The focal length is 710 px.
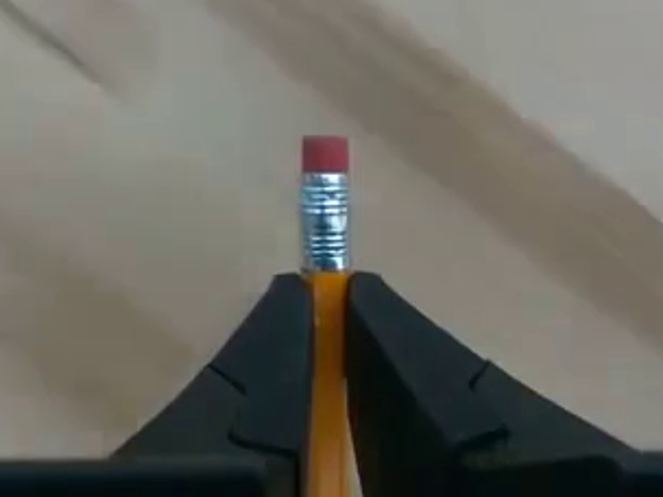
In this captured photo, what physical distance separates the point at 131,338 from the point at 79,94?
0.053 m

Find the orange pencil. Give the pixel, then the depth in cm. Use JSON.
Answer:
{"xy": [323, 229], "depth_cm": 10.7}

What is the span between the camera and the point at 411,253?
14.4 cm

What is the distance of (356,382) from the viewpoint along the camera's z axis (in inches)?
3.73

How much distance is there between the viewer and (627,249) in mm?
141

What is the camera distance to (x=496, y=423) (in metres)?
0.066

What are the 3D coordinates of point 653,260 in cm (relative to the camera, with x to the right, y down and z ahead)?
(6.1, 0.2, 14.1)

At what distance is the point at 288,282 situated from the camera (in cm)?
10.3

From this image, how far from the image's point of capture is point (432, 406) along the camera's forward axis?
0.229 feet

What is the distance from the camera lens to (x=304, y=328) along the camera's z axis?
86mm

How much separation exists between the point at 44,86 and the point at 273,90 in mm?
49

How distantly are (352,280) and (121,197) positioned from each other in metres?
0.065

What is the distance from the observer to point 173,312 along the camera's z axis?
0.493 feet

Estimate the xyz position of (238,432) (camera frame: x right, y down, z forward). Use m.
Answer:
(-0.008, 0.016, 0.062)

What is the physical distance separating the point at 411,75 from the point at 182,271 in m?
0.061
